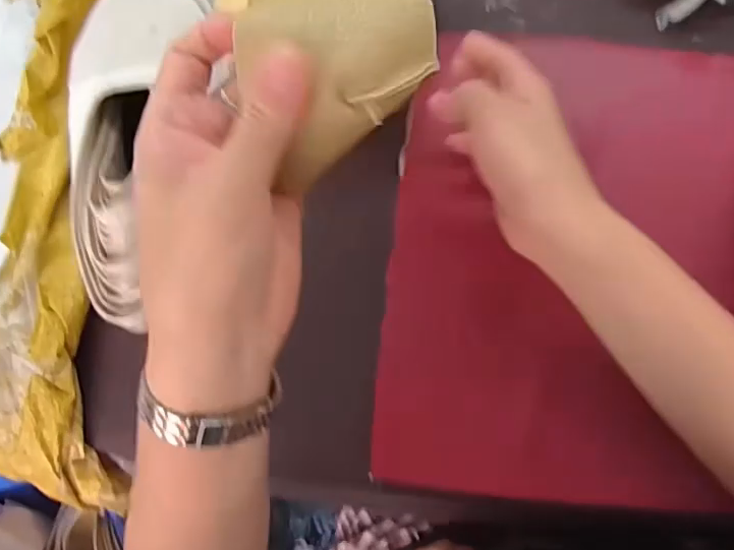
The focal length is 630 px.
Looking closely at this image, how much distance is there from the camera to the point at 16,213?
0.460 metres

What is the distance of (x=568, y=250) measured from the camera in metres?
0.283

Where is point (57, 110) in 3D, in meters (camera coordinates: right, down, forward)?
(-0.274, -0.144, 0.485)

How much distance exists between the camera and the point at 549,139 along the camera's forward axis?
11.17 inches

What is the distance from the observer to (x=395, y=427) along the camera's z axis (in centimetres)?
38.2

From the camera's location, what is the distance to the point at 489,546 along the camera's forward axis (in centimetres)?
43.4

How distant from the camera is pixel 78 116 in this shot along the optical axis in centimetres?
42.8

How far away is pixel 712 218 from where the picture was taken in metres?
0.343

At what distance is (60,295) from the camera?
0.453 metres

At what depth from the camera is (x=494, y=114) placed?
0.291 m
